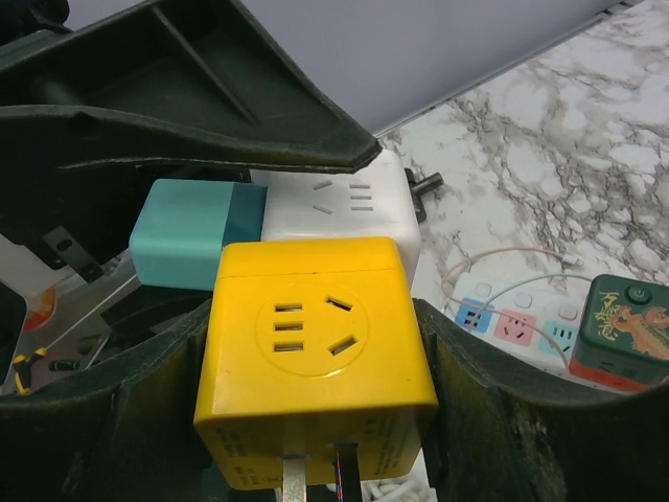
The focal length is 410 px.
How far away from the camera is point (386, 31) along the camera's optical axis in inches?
24.95

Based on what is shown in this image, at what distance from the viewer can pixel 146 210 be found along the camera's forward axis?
0.146m

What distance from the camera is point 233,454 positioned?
105 millimetres

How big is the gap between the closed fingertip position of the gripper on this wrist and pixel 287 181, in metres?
0.048

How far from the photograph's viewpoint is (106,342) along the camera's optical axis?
2.010ft

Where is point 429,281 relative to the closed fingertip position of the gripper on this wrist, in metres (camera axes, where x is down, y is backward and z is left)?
(0.016, -0.360, -0.120)

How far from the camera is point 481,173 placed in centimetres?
57.6

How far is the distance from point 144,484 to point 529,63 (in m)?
0.778

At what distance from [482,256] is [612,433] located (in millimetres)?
485

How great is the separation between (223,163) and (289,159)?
0.020 meters

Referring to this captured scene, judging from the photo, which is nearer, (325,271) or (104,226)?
(325,271)

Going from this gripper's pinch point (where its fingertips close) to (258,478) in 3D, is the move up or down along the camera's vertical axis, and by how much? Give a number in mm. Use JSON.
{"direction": "down", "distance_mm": 45}

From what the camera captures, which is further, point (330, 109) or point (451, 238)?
point (451, 238)

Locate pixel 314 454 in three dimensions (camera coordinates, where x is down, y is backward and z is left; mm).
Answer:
(53, -108, 6)

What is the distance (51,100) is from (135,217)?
83 mm

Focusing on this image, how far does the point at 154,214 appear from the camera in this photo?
5.69 inches

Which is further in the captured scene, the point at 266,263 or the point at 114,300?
the point at 114,300

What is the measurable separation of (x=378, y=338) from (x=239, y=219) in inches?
2.74

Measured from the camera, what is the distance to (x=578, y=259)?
45.6 centimetres

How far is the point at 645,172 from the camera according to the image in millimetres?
490

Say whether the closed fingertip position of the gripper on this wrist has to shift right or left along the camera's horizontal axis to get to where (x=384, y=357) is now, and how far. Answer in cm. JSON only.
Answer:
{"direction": "right", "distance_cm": 1.8}

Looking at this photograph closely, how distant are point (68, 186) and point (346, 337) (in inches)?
4.49

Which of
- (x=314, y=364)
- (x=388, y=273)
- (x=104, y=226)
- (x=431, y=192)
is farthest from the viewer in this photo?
(x=431, y=192)

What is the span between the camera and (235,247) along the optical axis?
126mm

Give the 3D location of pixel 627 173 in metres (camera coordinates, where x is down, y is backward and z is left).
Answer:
(-0.098, -0.497, -0.356)

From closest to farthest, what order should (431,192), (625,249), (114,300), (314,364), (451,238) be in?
(314,364) < (625,249) < (451,238) < (431,192) < (114,300)

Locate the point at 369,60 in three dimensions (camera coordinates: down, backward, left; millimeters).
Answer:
(-310, -656, -52)
